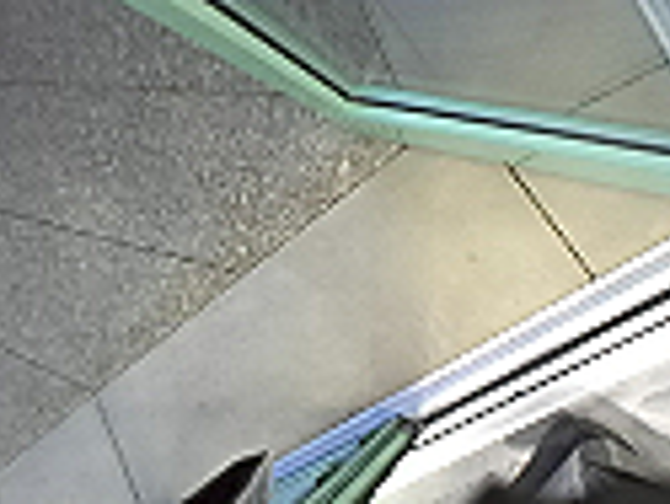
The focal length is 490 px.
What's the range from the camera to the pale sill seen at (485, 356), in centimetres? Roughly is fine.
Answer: 108 cm
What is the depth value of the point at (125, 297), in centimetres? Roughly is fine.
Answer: 145 cm
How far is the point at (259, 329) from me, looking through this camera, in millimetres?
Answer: 1389 mm
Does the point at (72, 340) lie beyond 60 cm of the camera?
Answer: yes
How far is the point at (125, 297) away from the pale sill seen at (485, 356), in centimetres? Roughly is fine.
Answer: 103 cm
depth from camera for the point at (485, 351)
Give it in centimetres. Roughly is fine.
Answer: 108 cm
